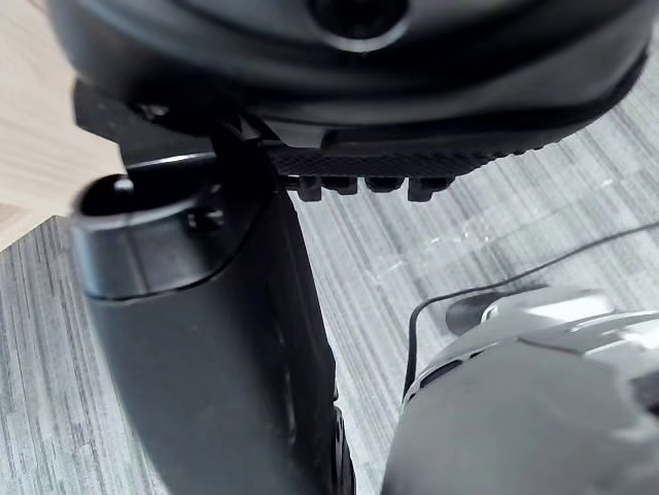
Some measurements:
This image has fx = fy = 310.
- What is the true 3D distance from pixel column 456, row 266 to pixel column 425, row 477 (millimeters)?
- About 533 millimetres apart.
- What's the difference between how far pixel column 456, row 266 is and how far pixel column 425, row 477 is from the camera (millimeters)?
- Roughly 491 millimetres farther from the camera.
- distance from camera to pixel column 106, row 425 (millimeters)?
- It's roughly 814 millimetres from the lens.
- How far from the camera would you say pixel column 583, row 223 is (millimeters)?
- The camera is 543 millimetres from pixel column 583, row 223.
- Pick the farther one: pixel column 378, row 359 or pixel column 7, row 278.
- pixel column 7, row 278
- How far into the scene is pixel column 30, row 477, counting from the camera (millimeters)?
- Roughly 875 millimetres.
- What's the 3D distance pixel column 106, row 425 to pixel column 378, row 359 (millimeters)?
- 755 millimetres
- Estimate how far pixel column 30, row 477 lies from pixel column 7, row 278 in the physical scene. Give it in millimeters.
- It comes to 616 millimetres.
